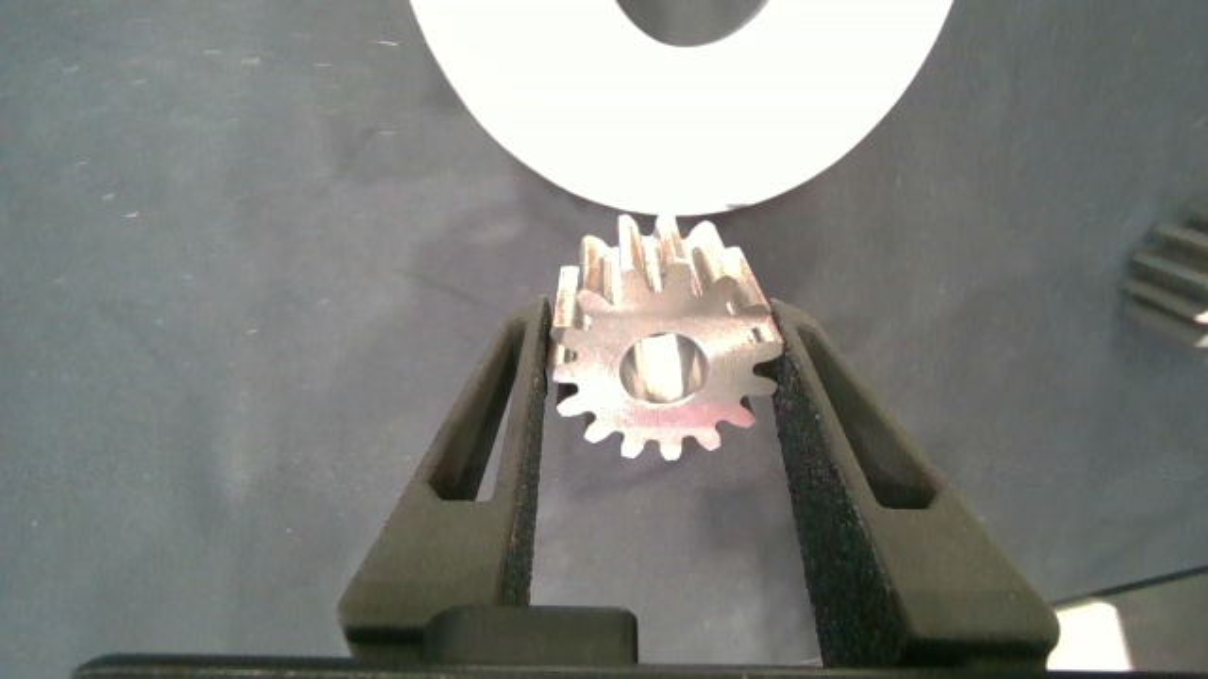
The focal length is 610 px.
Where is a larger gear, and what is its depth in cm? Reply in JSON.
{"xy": [665, 329], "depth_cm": 10.5}
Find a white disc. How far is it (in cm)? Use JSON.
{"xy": [672, 131], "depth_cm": 17.3}
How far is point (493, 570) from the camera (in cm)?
6.9
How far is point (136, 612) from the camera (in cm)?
23.6
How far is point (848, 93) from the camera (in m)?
0.175
